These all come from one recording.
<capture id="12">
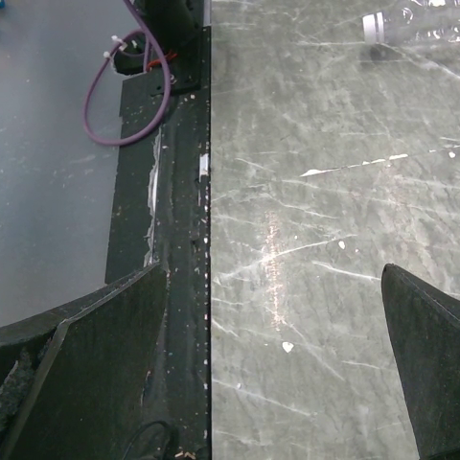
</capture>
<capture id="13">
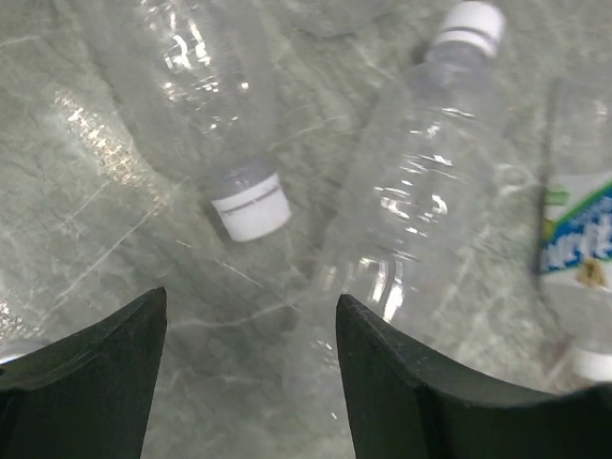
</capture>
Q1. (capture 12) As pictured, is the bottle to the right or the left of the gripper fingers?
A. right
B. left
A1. A

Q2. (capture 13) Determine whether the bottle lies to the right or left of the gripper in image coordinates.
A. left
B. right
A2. A

